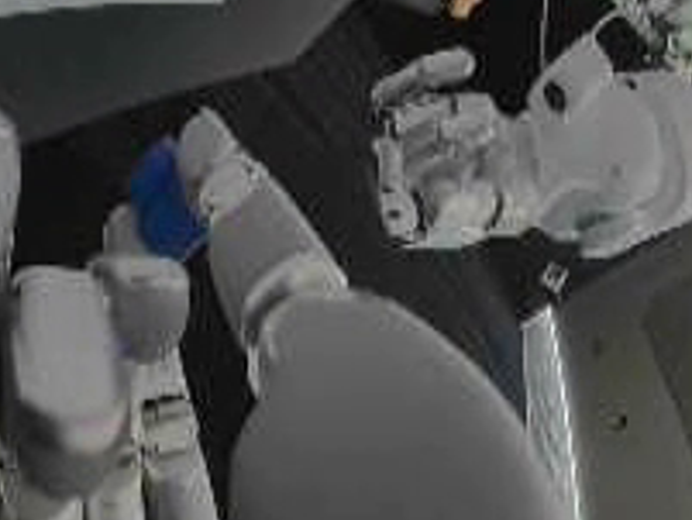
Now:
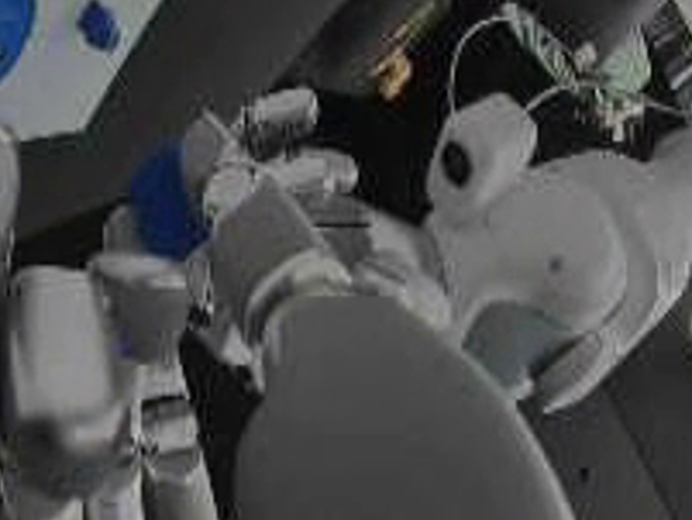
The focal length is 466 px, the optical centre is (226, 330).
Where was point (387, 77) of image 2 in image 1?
out of view
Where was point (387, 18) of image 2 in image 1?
out of view
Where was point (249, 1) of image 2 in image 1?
out of view
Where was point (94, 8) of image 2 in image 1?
out of view
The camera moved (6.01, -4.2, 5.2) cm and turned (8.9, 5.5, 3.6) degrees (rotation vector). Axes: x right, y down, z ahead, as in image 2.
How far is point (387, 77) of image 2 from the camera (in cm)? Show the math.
In image 1: out of view, so can't triangulate
Estimated depth ≈ 188.2 cm
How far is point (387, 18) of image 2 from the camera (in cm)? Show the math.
In image 1: out of view, so can't triangulate
Estimated depth ≈ 123.7 cm
